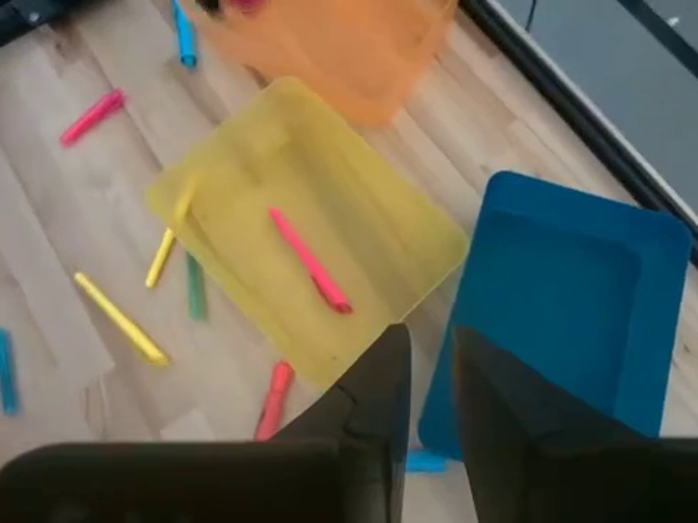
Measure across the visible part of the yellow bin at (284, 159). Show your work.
Real size ≈ 20.3 cm
Edges: (230, 294), (380, 156)
Size in the image = sqrt((380 - 230)^2 + (294 - 156)^2) = 204 px
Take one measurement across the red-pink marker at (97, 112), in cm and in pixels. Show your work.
Real size ≈ 8.4 cm
Edges: (61, 140), (123, 93)
Size in the image = sqrt((123 - 61)^2 + (140 - 93)^2) = 78 px
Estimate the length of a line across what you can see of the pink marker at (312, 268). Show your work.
Real size ≈ 13.7 cm
Edges: (269, 209), (346, 313)
Size in the image = sqrt((346 - 269)^2 + (313 - 209)^2) = 129 px
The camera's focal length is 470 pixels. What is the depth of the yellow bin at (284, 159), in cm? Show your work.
Distance = focal length * real size / size in the image = 470 * 20.3 / 204 = 46.8 cm
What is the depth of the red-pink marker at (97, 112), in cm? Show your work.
Distance = focal length * real size / size in the image = 470 * 8.4 / 78 = 50.6 cm
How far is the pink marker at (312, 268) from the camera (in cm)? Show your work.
Distance = focal length * real size / size in the image = 470 * 13.7 / 129 = 49.9 cm
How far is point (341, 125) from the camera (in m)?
0.464
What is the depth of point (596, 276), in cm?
47.6
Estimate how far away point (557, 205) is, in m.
0.456
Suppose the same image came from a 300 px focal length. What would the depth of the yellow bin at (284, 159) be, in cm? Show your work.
Distance = focal length * real size / size in the image = 300 * 20.3 / 204 = 29.9 cm
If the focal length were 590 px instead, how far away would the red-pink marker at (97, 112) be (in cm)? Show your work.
Distance = focal length * real size / size in the image = 590 * 8.4 / 78 = 63.5 cm
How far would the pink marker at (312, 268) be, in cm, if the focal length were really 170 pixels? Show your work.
Distance = focal length * real size / size in the image = 170 * 13.7 / 129 = 18.1 cm
